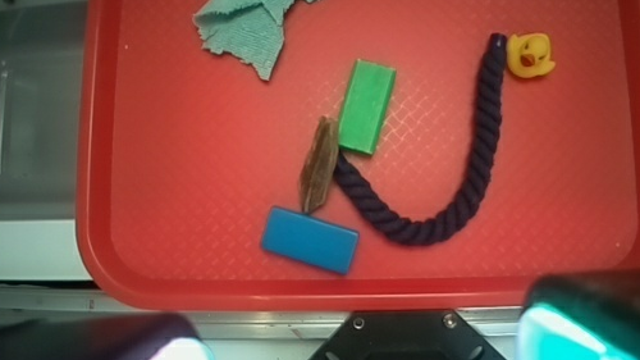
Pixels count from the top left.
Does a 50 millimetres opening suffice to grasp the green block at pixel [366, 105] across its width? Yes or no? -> Yes.
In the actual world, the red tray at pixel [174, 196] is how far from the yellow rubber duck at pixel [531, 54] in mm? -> 265 millimetres.
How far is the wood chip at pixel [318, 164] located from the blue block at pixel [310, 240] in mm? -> 51 millimetres.
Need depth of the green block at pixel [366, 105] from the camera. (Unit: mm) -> 289 millimetres.
